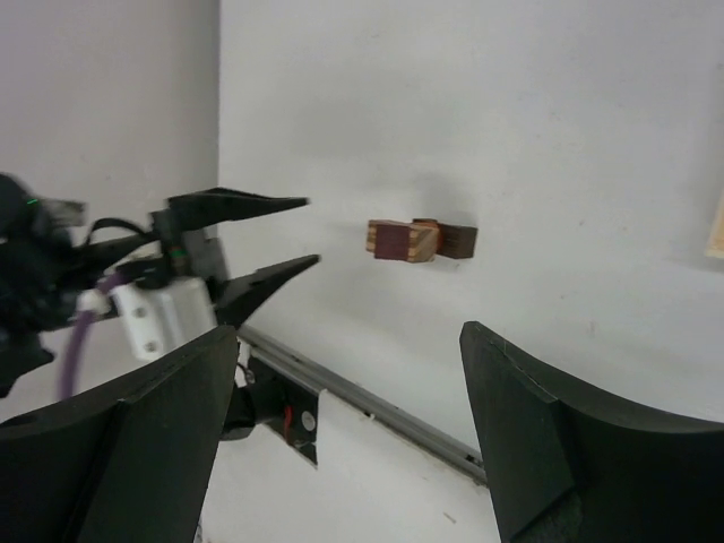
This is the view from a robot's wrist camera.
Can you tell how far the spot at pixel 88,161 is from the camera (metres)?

It's roughly 0.741 metres from the lens.

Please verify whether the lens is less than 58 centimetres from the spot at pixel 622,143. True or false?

True

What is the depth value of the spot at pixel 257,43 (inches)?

It's about 26.8 inches away.

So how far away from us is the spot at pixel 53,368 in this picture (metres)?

Approximately 0.745 metres.

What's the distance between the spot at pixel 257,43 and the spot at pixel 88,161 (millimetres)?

It's about 345 millimetres.

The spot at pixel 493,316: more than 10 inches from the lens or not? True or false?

True

